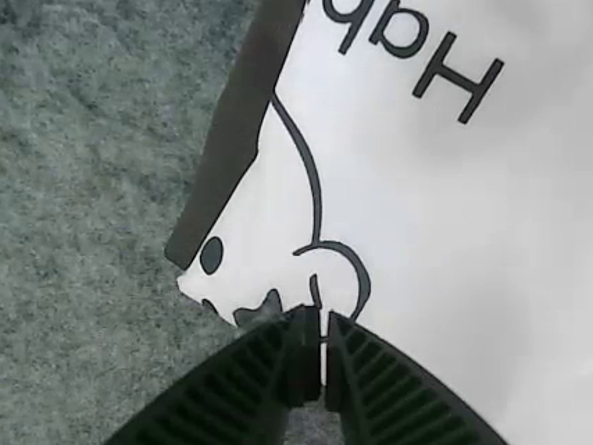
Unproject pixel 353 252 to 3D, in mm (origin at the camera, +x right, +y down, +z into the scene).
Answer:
(16, 8, 172)

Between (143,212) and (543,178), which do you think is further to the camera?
(143,212)

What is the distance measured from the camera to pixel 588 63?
0.148m

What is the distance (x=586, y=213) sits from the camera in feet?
0.502

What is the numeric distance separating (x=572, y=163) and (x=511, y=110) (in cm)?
2.0

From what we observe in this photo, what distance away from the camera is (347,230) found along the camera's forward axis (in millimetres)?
171

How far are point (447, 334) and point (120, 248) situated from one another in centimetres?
12.9

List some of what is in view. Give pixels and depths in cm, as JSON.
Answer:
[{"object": "white folded shirt", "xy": [532, 207], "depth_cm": 15.8}]

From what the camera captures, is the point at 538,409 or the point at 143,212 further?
the point at 143,212

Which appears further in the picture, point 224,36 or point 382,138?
point 224,36

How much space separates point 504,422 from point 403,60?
0.094 metres

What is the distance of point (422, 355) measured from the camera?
17.0 centimetres

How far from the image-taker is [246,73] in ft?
0.585

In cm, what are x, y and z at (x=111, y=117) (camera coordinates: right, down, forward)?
(-6.4, -3.6, 22.4)

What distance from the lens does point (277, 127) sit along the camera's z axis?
170mm

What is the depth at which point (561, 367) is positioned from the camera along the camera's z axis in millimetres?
152

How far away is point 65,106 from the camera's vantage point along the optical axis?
0.224 meters

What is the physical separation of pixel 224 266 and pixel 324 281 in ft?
0.095
